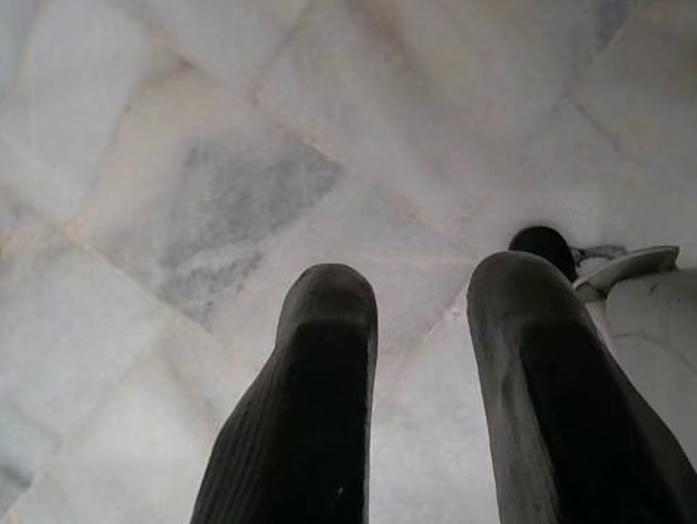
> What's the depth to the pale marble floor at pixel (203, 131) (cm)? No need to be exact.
Approx. 71 centimetres
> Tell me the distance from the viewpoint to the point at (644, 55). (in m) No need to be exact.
Approx. 0.61 metres
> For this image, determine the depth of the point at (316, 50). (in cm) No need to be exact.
Approx. 67 centimetres
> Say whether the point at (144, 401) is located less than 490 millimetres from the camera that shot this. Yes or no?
No
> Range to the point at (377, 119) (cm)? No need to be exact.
Approx. 66 centimetres
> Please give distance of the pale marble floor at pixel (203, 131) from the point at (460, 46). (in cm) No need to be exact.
Approx. 31 centimetres
